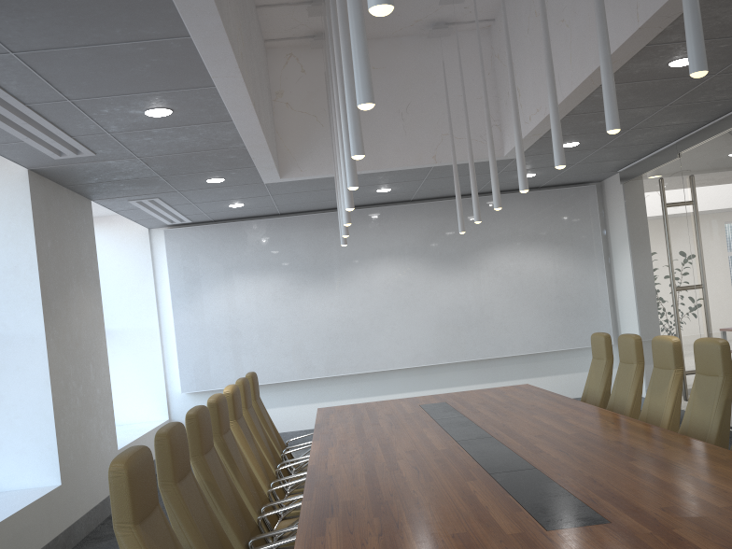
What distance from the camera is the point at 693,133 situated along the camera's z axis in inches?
374

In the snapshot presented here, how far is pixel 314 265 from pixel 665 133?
5390mm

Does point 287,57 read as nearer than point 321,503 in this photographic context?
No

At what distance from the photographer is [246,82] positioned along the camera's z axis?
588cm

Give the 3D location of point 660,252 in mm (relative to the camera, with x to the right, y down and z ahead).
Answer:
(3852, -286, 10799)

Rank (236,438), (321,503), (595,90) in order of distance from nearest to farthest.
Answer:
(321,503) → (236,438) → (595,90)

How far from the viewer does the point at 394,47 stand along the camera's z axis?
9684 mm

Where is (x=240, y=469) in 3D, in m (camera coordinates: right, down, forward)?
(-0.84, 1.30, 5.51)

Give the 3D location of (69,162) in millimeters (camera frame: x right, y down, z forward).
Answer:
(-2691, -1010, 7599)

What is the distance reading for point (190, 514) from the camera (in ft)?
12.5

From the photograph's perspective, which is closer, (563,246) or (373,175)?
(373,175)

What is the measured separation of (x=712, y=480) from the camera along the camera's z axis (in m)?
3.76

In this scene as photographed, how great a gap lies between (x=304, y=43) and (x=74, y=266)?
11.7 ft

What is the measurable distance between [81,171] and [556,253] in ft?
24.1

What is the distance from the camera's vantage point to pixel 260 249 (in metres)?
12.5

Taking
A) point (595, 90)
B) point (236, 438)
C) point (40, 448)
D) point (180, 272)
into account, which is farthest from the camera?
point (180, 272)

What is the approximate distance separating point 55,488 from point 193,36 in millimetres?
4543

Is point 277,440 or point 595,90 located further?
point 277,440

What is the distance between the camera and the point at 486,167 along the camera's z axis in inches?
409

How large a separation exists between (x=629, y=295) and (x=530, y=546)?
31.8 feet

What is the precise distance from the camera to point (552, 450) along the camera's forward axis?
16.2 feet

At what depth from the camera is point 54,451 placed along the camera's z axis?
7.52 m

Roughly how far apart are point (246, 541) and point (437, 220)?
8.55 m
